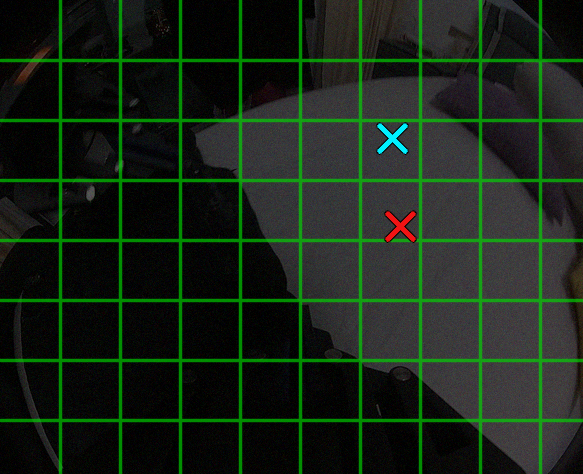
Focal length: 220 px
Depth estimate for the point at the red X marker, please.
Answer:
I'd estimate 8.8 inches.
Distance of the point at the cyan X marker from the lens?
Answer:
About 11.2 inches.
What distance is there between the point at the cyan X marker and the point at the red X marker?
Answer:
Estimated: 6.2 inches.
